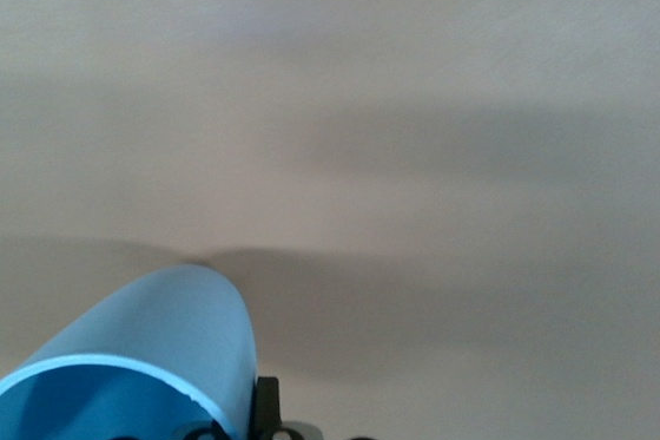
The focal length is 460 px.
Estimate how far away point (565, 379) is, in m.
0.261
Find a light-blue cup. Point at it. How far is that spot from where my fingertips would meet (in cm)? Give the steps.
Where the fingertips would meet: at (255, 405), depth ≈ 16.4 cm
Light-blue cup: at (158, 360), depth ≈ 11.0 cm
Ahead = object depth - fingertip depth = 11.0 - 16.4 = -5.4 cm
Right of the fingertips ≈ -2.0 cm
Down from the fingertips ≈ -3.0 cm
Distance = √(ahead² + right² + down²) = √((-5.4)² + (-2.0)² + (-3.0)²) = 6.5 cm
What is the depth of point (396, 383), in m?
0.264
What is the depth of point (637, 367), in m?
0.257
